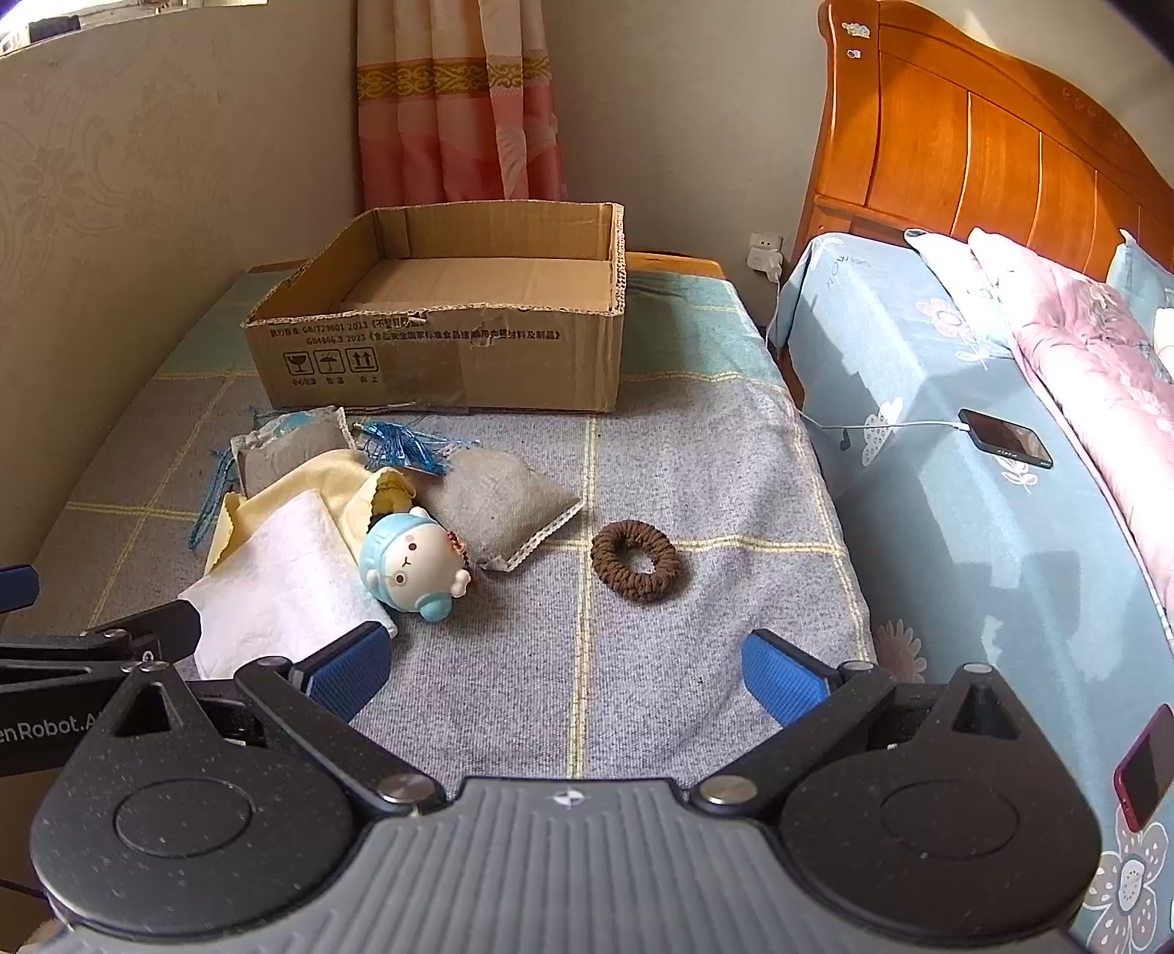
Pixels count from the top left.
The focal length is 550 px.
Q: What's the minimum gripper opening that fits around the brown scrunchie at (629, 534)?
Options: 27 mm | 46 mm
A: 46 mm
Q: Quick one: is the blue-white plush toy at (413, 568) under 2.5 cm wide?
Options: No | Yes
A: No
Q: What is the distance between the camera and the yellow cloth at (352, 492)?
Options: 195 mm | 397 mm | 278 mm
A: 278 mm
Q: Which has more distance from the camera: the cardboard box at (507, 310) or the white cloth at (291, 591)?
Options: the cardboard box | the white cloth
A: the cardboard box
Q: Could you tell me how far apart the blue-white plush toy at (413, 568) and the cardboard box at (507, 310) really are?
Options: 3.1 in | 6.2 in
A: 6.2 in
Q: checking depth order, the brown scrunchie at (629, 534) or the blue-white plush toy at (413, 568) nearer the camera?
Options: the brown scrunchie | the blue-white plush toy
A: the blue-white plush toy
